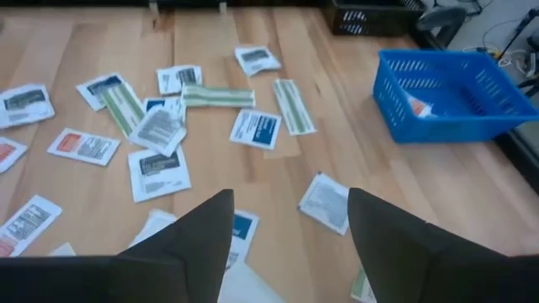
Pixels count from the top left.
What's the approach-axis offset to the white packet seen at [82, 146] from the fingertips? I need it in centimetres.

16.3

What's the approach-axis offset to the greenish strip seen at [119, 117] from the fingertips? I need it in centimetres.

19.8

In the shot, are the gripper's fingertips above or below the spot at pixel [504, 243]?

above

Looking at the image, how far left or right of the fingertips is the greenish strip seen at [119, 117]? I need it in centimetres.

left by 17.4

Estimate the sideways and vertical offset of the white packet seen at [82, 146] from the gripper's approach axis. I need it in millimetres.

left by 198 and down by 35

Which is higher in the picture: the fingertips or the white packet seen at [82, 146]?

the white packet seen at [82, 146]

